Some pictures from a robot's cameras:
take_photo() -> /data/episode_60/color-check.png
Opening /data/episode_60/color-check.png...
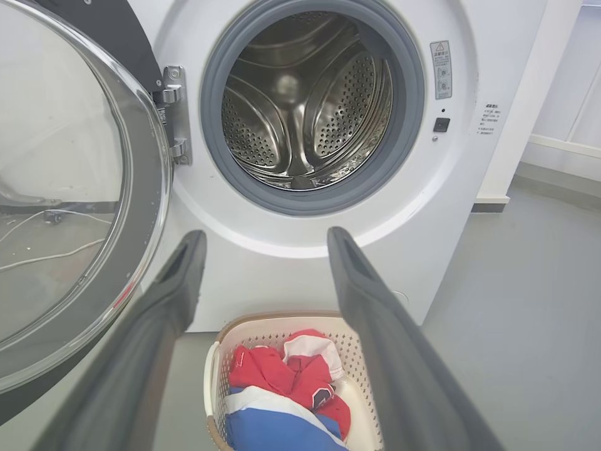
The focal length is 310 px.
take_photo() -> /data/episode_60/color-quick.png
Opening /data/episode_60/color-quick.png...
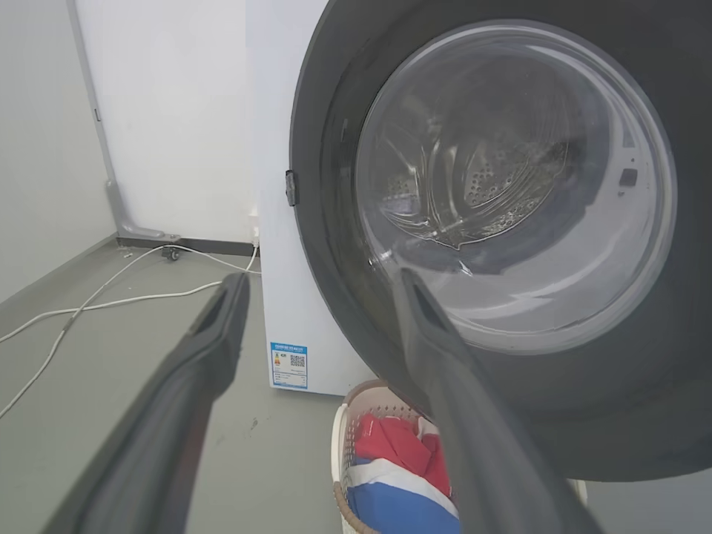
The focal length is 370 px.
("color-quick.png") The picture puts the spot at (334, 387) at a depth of 27.3 inches.
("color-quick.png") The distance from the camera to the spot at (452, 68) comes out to 16.9 inches.
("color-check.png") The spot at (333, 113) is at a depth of 31.8 inches.
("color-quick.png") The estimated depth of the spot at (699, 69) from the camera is 13.6 inches.
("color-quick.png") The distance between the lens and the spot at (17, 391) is 27.5 inches.
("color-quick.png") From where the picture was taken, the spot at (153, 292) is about 40.4 inches away.
